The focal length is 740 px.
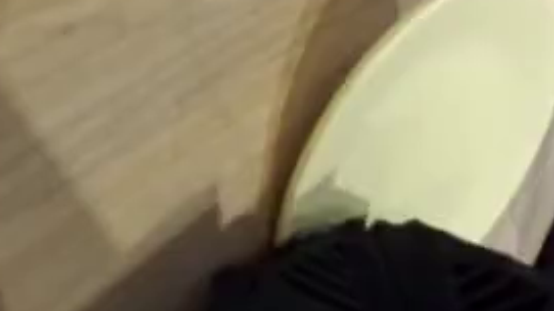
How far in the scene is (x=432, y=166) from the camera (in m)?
0.210

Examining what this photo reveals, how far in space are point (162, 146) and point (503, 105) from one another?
0.119 metres

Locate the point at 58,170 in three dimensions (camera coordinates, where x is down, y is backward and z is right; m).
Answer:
(0.002, -0.108, -0.033)

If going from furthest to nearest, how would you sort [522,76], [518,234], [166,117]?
[518,234], [522,76], [166,117]

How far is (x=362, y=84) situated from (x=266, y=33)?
1.55 inches

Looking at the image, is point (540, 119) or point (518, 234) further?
point (518, 234)

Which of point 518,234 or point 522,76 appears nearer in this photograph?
point 522,76

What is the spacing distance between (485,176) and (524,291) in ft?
0.197

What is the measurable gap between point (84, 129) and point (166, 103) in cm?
2.2

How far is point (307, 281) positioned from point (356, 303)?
1.2 cm

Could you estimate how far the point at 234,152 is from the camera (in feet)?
0.516

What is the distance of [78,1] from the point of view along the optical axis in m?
0.103

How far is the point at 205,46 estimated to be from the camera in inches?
5.37

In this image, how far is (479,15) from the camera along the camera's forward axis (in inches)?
7.58

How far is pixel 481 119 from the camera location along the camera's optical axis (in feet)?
0.701

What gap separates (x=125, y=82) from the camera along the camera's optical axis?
11.7cm

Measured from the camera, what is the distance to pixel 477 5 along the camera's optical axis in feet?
0.622

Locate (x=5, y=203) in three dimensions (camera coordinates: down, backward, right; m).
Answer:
(0.007, -0.099, -0.038)

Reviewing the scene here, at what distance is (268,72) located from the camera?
16.2cm

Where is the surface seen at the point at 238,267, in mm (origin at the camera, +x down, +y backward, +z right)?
(24, -160, -9)

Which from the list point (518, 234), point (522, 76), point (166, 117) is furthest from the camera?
point (518, 234)

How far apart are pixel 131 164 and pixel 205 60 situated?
0.084 feet
